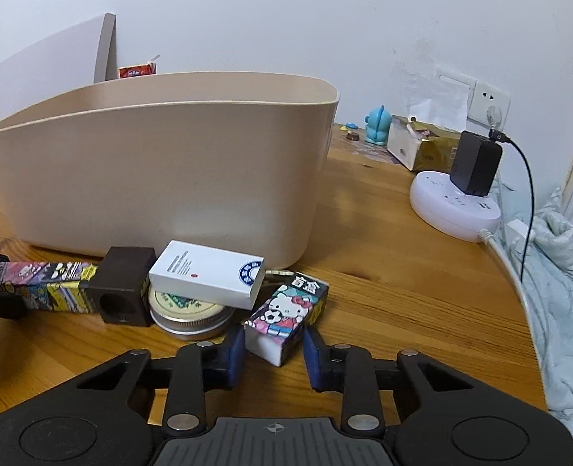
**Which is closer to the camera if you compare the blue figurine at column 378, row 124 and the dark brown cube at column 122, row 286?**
dark brown cube

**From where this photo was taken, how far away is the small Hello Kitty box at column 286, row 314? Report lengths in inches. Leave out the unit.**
6.1

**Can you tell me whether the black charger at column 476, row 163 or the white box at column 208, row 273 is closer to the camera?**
white box

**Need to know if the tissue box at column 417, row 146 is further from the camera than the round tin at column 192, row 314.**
yes

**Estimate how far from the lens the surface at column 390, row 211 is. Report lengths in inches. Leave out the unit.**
12.3

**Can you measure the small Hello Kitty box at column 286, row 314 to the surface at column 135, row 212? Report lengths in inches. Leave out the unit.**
4.3

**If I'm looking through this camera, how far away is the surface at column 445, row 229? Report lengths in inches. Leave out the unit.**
11.2

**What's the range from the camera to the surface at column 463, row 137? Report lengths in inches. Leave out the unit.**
11.8

